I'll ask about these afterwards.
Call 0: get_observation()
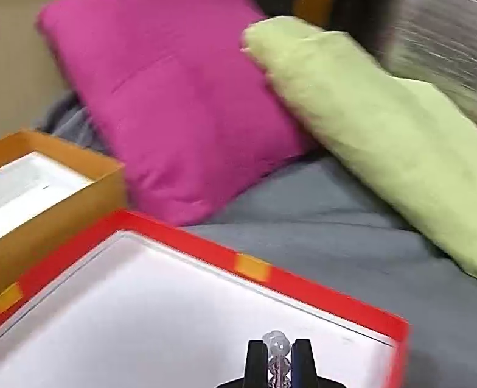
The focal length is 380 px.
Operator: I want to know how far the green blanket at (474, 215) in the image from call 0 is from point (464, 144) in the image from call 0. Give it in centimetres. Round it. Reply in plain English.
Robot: Around 16 cm, point to point.
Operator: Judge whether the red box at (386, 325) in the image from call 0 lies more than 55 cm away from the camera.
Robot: No.
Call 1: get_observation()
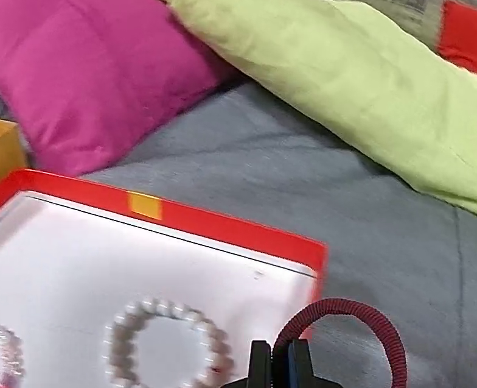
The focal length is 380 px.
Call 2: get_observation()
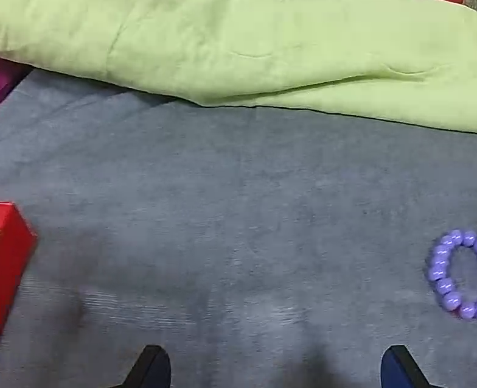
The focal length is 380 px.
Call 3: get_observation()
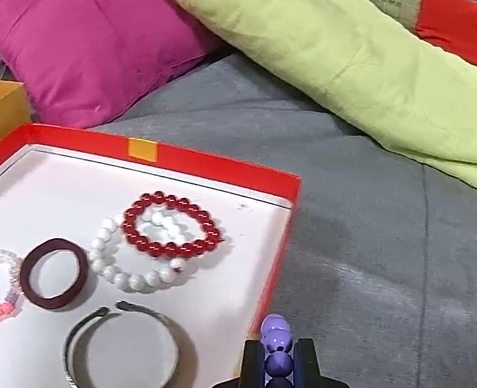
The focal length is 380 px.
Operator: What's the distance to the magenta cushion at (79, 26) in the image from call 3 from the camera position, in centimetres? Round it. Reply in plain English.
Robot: Maybe 36 cm.
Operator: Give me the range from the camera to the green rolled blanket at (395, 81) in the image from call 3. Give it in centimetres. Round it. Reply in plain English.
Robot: The green rolled blanket at (395, 81) in the image from call 3 sits about 38 cm away.
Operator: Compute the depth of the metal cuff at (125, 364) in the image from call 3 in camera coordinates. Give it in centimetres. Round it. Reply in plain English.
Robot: Somewhere near 17 cm.
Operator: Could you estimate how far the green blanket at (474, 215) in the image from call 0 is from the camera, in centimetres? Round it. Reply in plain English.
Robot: The depth is 35 cm.
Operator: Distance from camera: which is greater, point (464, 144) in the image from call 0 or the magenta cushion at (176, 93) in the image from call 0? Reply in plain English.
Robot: It's point (464, 144) in the image from call 0.
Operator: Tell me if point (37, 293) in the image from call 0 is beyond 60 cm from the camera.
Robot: No.
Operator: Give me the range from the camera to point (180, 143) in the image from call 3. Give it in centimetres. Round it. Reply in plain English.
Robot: 35 cm, roughly.
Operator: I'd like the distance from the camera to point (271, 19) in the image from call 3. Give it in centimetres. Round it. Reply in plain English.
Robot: Somewhere near 38 cm.
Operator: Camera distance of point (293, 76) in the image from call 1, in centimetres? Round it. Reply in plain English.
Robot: Close to 36 cm.
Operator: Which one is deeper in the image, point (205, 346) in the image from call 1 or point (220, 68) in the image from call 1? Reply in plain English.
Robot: I'd go with point (220, 68) in the image from call 1.
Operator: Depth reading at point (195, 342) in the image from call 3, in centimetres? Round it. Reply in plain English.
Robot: Depth: 19 cm.
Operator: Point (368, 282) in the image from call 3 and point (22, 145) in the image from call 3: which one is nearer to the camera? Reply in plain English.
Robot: Point (368, 282) in the image from call 3 is nearer the lens.
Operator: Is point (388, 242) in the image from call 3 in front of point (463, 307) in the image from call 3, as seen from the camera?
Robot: No.
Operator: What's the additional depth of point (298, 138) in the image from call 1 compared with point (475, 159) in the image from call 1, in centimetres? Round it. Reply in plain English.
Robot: Looks like 7 cm.
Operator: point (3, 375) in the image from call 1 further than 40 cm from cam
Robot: No.
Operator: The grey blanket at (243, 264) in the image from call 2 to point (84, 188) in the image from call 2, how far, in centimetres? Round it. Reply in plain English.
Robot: Best guess: 14 cm.
